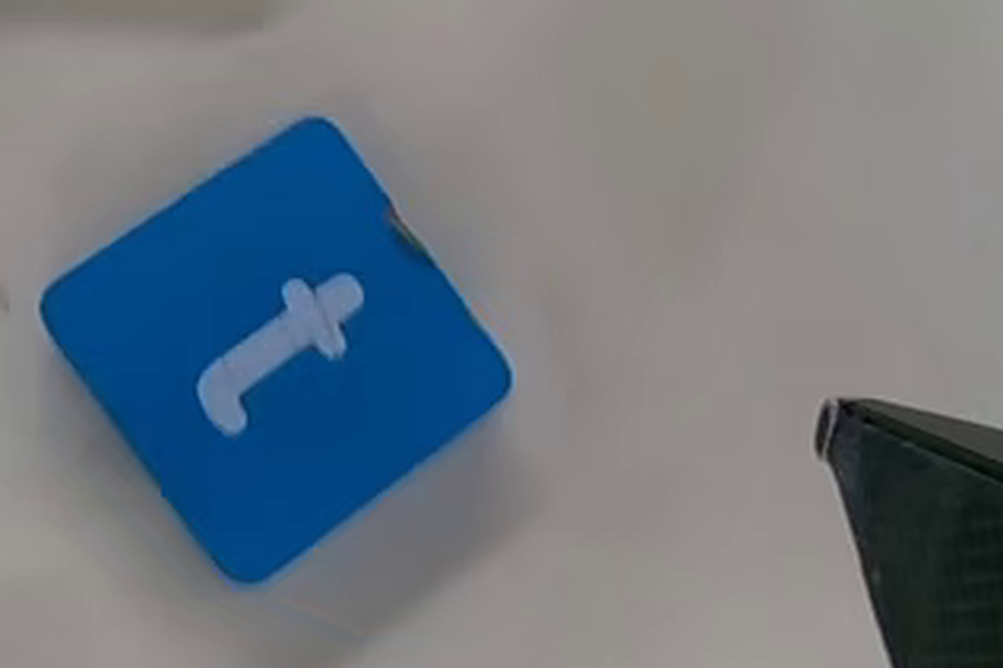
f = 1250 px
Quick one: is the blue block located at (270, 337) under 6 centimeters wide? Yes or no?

yes

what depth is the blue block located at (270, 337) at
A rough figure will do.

12 centimeters

